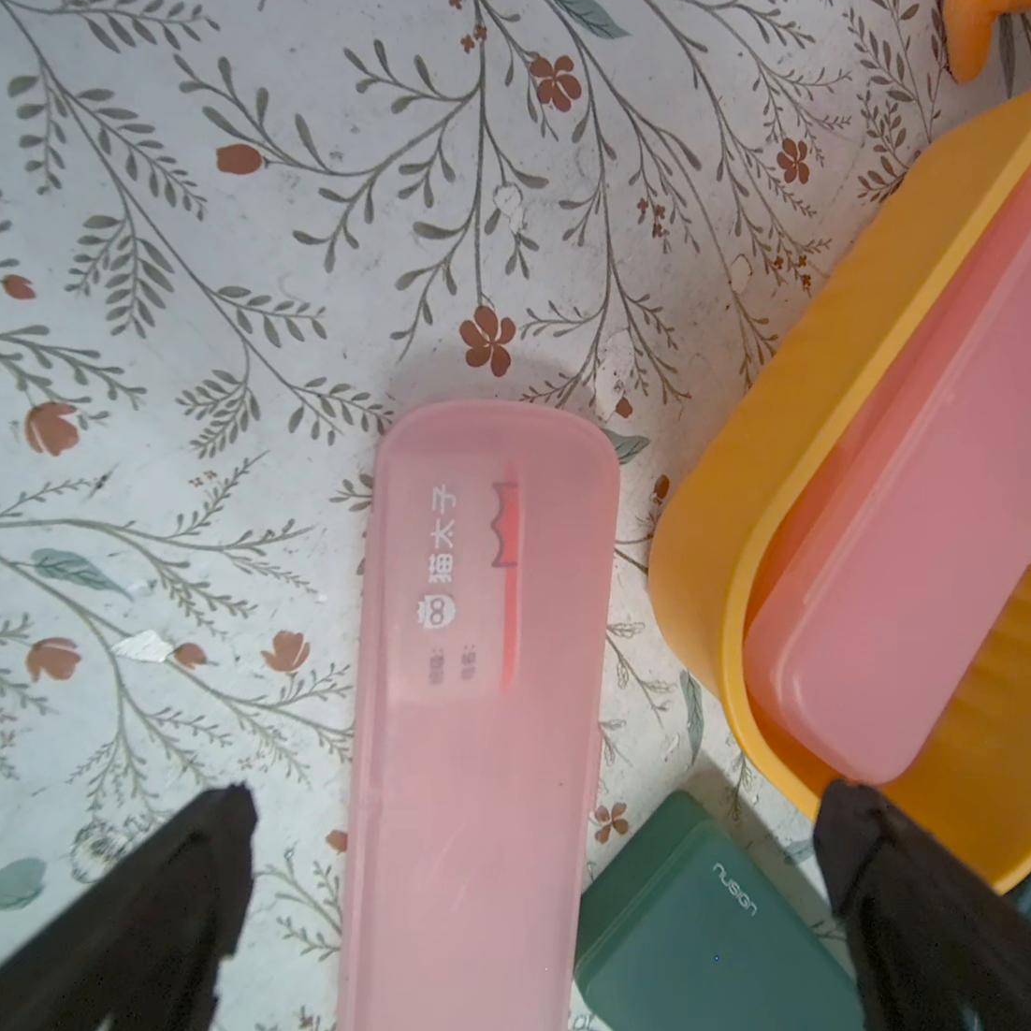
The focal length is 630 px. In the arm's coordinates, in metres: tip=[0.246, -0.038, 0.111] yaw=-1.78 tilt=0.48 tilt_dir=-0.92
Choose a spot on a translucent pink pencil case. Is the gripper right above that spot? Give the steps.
Translucent pink pencil case: at (476, 688)
Going straight down, the gripper lands at: (453, 622)
Error right in the picture ~ 0.006 m
Error up in the picture ~ -0.018 m
Picture right, in the arm's axes = (cos(yaw), sin(yaw)) = (cos(-1.78), sin(-1.78)) = (-0.208, -0.978)
Picture up, in the arm's axes = (-sin(yaw), cos(yaw)) = (0.978, -0.208)
Move = error right * picture right + error up * picture up = 0.006 * (-0.208, -0.978) + (-0.018) * (0.978, -0.208) = (-0.019, -0.002) m
Target = tip + move = (0.246, -0.038) + (-0.019, -0.002) = (0.227, -0.040) m
Distance to move = sqrt((-0.019)**2 + (-0.002)**2) = 0.019 m
Lined up (within 0.02 m)? 0.019 < 0.02, so yes
